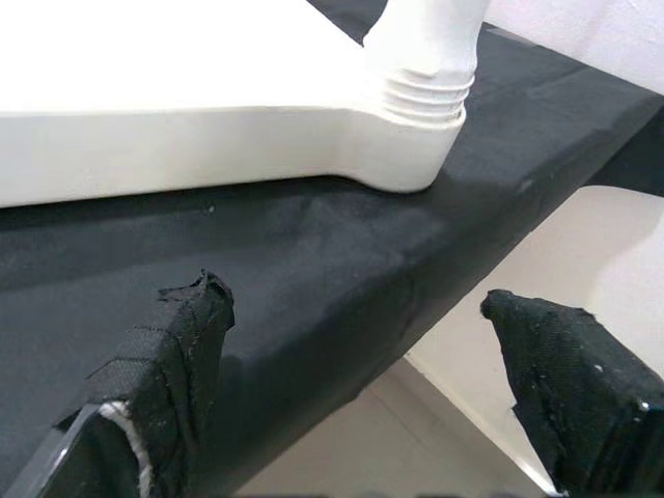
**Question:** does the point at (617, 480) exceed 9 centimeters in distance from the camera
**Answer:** No.

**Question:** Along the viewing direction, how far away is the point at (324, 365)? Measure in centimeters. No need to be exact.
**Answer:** 17

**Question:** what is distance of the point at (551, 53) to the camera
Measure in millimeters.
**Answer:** 524

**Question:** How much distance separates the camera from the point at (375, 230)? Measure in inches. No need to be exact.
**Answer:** 8

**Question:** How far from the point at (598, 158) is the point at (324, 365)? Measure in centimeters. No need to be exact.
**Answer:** 34

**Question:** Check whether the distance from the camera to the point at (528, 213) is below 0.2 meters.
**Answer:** No.

